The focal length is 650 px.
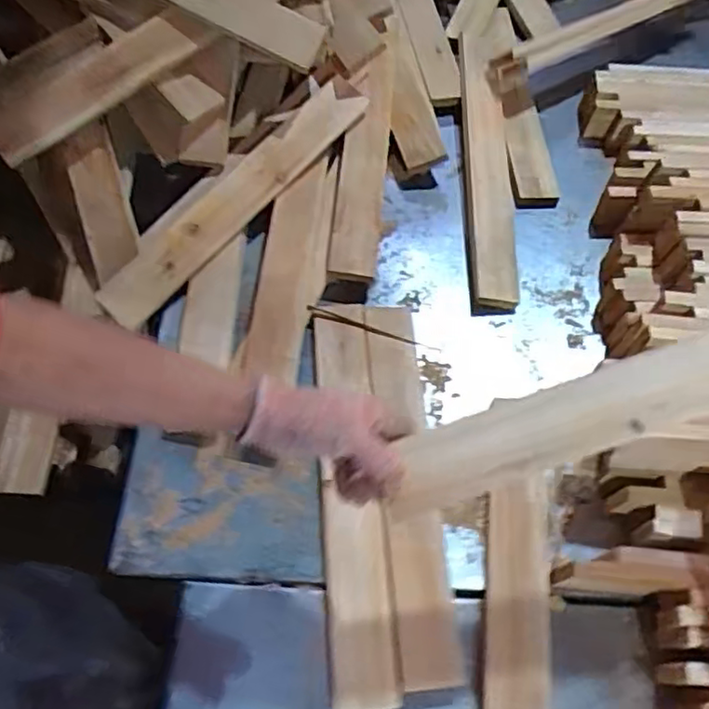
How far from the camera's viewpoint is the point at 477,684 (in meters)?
0.71

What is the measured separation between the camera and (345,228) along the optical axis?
3.070 feet

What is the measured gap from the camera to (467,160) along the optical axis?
1027 mm

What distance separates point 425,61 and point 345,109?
0.25 m

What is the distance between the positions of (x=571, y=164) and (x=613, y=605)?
72.2 centimetres

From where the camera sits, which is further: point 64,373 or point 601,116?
point 601,116

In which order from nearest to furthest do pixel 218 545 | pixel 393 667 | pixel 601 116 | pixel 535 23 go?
pixel 393 667
pixel 218 545
pixel 601 116
pixel 535 23

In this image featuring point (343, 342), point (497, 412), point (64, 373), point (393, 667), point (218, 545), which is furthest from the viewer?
point (343, 342)

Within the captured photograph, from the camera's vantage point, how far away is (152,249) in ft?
3.02

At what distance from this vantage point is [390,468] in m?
0.56

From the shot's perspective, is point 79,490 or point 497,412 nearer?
point 497,412

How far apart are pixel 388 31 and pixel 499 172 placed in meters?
0.31

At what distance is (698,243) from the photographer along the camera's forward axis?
84.6cm

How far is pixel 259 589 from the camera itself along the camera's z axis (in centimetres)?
73.7

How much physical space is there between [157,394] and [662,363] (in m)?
0.43

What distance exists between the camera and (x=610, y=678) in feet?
2.34

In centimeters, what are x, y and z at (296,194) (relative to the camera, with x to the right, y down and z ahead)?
(-8.6, -23.7, 96.5)

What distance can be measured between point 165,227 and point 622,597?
764 mm

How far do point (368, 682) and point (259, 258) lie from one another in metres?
0.57

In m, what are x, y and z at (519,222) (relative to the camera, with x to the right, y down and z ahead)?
(0.261, -0.208, 1.028)

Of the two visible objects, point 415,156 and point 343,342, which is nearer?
point 343,342

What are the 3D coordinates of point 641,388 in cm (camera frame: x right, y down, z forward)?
(24.4, 2.9, 55.3)

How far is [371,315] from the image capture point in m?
0.88
